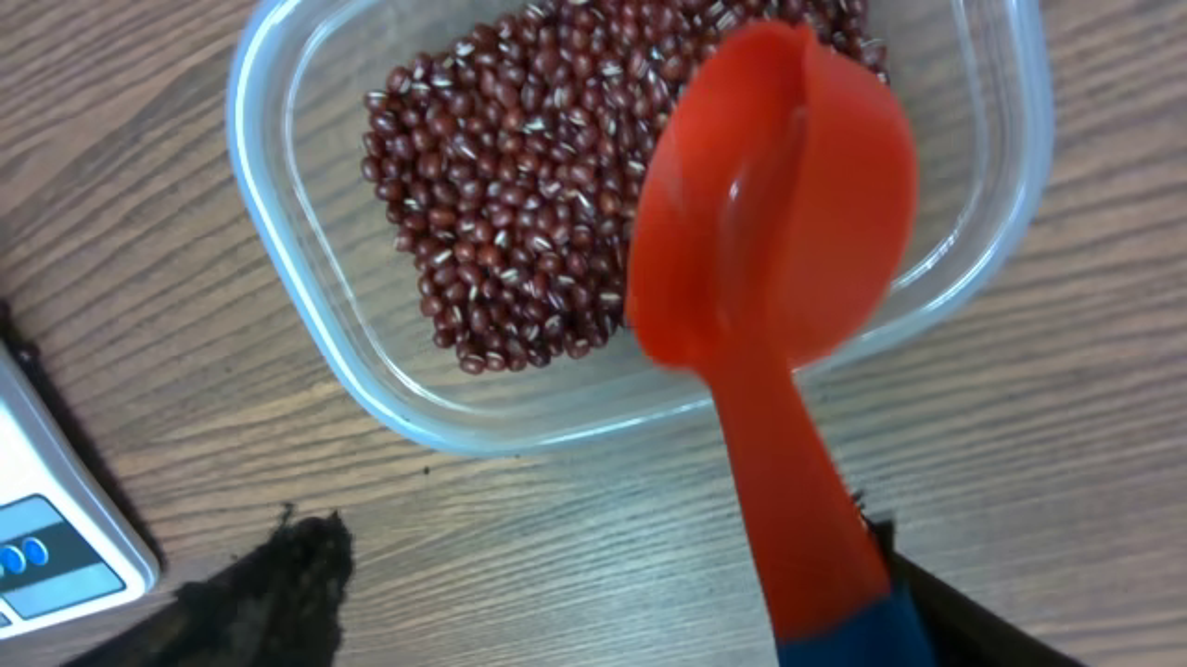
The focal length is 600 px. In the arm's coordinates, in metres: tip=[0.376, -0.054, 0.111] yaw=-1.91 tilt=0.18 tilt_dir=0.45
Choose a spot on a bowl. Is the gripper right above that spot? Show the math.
Bowl: at (323, 47)
Going straight down, the gripper lands at: (635, 329)
Gap right in the picture ~ -0.106 m
Gap up in the picture ~ 0.092 m
Picture right, in the arm's axes = (cos(yaw), sin(yaw)) = (cos(-1.91), sin(-1.91)) = (-0.333, -0.943)
Picture up, in the arm's axes = (-sin(yaw), cos(yaw)) = (0.943, -0.333)
Move = gap right * picture right + gap up * picture up = -0.106 * (-0.333, -0.943) + 0.092 * (0.943, -0.333) = (0.122, 0.069) m
Goal = tip + move = (0.376, -0.054) + (0.122, 0.069) = (0.498, 0.015) m
Length of the move = sqrt(0.122**2 + 0.069**2) = 0.140 m
Lined up (within 0.02 m)? 0.140 >= 0.02, so no
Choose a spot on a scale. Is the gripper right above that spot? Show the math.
Scale: at (80, 567)
Going straight down, the gripper lands at: (635, 329)
Gap right in the picture ~ -0.236 m
Gap up in the picture ~ -0.115 m
Picture right, in the arm's axes = (cos(yaw), sin(yaw)) = (cos(-1.91), sin(-1.91)) = (-0.333, -0.943)
Picture up, in the arm's axes = (-sin(yaw), cos(yaw)) = (0.943, -0.333)
Move = gap right * picture right + gap up * picture up = -0.236 * (-0.333, -0.943) + (-0.115) * (0.943, -0.333) = (-0.030, 0.261) m
Goal = tip + move = (0.376, -0.054) + (-0.030, 0.261) = (0.346, 0.207) m
Length of the move = sqrt((-0.030)**2 + 0.261**2) = 0.263 m
Lined up (within 0.02 m)? 0.263 >= 0.02, so no
